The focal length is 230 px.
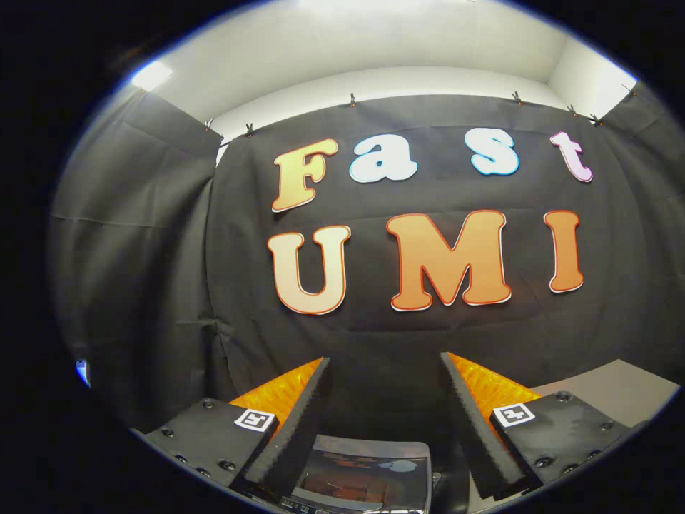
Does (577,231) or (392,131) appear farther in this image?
(392,131)

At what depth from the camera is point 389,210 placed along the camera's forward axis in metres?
0.68

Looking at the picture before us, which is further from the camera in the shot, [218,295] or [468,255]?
[218,295]

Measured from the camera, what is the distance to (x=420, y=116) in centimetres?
70.9

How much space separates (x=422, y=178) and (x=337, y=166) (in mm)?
303

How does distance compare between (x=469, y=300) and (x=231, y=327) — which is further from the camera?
(x=231, y=327)

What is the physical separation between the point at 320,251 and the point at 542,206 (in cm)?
72.9

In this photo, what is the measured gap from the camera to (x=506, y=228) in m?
0.54

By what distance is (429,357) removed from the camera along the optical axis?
576 mm

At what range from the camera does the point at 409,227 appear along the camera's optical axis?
2.101 feet

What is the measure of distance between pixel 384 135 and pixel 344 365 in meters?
0.92

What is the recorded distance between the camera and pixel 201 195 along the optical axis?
2.799 feet

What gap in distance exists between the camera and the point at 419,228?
0.63 metres

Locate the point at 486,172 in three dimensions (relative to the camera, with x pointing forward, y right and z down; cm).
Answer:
(59.8, 44.2, -32.1)

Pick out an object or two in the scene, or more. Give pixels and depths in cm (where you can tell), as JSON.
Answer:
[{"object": "black cloth wall", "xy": [393, 335], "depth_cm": 62.1}, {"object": "washing machine", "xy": [364, 478]}]

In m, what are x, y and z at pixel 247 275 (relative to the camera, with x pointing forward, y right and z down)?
(0.824, -0.356, 0.073)

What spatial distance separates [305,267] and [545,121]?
117.4 cm

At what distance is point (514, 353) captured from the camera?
0.48 m
